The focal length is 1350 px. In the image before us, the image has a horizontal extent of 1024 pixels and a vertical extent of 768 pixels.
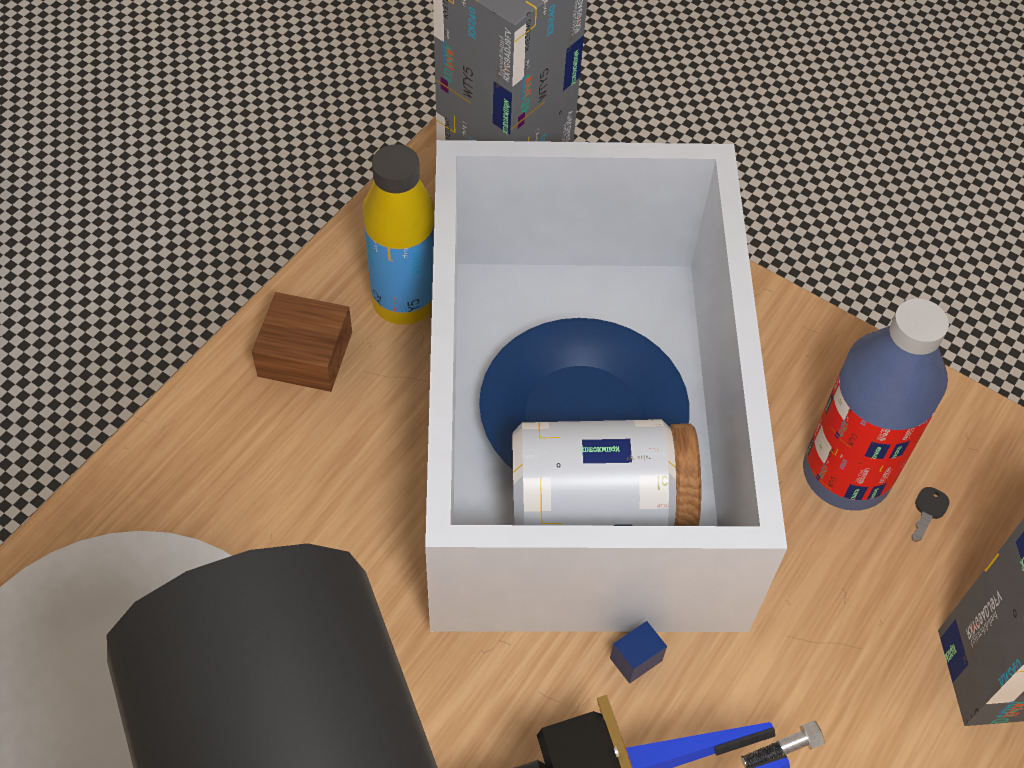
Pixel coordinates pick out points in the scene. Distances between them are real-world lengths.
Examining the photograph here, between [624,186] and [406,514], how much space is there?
10.53 inches

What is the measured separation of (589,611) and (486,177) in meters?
0.30

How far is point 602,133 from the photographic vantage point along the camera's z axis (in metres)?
2.26

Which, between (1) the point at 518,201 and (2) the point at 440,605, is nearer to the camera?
(2) the point at 440,605

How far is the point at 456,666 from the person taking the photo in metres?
0.83

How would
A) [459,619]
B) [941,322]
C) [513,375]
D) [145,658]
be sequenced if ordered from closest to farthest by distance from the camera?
[145,658] < [941,322] < [459,619] < [513,375]

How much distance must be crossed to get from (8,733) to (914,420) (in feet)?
1.85

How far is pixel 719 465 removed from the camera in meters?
0.88

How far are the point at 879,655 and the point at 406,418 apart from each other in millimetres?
345

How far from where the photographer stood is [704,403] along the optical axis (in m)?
0.94

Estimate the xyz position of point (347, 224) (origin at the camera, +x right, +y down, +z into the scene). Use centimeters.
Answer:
(-12.4, -12.0, 101.5)

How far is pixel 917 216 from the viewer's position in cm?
218.7

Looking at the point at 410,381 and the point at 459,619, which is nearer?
the point at 459,619

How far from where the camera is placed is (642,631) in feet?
2.69

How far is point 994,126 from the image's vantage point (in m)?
2.30

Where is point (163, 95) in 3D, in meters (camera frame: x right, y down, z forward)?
(-0.589, -0.488, 2.282)

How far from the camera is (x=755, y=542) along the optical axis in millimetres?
748
